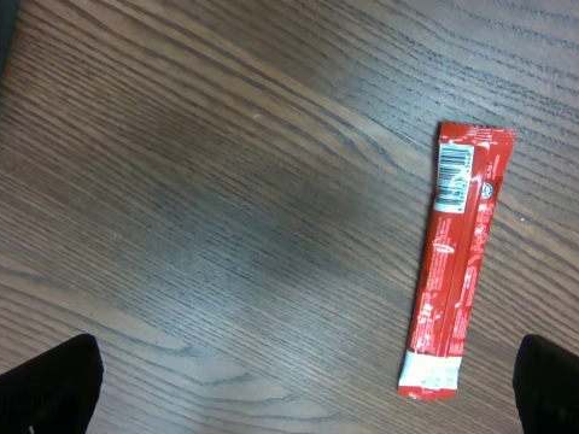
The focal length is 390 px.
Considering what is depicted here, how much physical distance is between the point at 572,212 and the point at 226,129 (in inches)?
7.21

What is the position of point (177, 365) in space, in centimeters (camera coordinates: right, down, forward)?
(-6.9, 9.2, 24.3)

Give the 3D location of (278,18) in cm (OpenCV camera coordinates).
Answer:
(-0.5, -9.2, 18.1)

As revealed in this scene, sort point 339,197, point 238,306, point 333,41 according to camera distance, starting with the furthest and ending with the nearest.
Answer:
point 238,306
point 339,197
point 333,41

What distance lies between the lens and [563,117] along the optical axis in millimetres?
184

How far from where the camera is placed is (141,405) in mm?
255

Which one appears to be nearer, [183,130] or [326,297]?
[183,130]

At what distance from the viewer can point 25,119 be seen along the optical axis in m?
0.205

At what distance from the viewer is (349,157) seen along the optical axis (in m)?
0.197

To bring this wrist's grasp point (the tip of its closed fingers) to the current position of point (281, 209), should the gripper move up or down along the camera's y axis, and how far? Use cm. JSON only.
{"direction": "up", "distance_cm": 3.8}

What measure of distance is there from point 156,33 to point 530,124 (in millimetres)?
185

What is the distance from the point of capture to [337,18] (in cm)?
17.9

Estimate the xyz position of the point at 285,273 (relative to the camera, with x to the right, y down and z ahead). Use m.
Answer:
(-0.002, 0.031, 0.219)

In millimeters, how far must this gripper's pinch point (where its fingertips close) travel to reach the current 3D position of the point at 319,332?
138

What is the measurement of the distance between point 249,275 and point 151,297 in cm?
6.0

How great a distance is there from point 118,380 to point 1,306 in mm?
83

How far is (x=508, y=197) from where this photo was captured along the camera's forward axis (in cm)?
19.7

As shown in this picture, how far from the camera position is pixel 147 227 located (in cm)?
21.7

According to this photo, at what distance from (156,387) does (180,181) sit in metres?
0.136

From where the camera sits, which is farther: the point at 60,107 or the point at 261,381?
the point at 261,381

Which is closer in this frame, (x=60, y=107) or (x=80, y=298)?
(x=60, y=107)

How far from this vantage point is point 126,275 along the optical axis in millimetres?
227

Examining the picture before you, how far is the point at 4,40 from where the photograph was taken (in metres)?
0.189

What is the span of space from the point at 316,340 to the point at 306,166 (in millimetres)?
103

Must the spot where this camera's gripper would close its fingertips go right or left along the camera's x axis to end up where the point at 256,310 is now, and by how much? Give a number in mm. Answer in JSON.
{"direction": "left", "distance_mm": 21}

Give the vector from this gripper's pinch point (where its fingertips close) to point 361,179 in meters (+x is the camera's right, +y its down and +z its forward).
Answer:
(0.034, -0.053, 0.105)

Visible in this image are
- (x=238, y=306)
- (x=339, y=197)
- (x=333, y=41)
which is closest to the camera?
(x=333, y=41)
